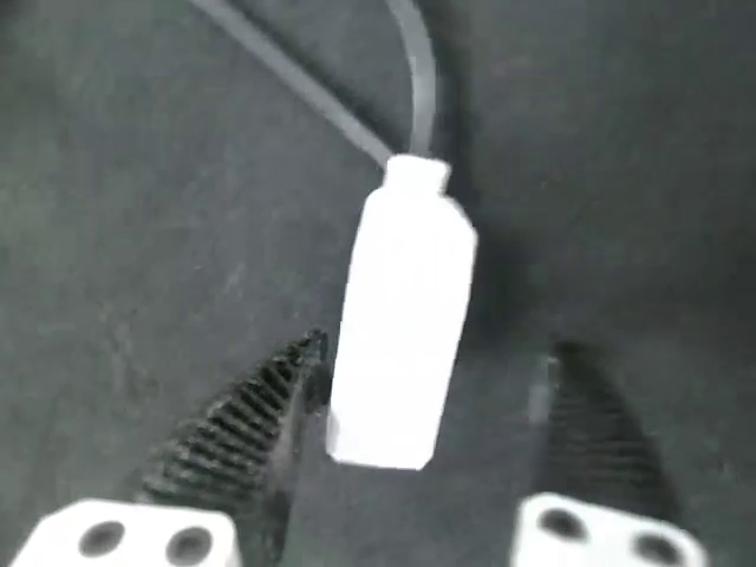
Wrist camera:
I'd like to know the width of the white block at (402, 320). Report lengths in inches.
The white block at (402, 320) is roughly 1 inch across.
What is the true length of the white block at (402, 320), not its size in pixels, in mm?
Measured along its longest side, the white block at (402, 320) is about 61 millimeters.
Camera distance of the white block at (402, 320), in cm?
The depth of the white block at (402, 320) is 10 centimeters.
